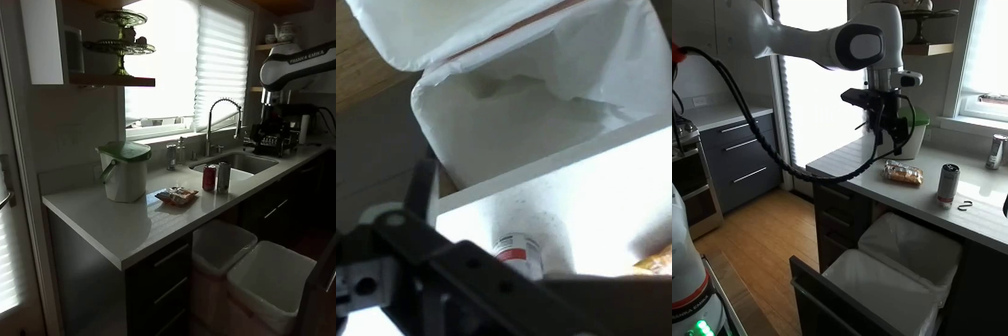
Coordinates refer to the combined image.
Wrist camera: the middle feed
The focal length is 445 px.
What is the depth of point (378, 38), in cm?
63.4
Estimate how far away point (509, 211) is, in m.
0.497
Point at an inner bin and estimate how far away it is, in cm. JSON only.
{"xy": [621, 40], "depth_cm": 63.8}
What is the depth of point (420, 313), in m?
0.101
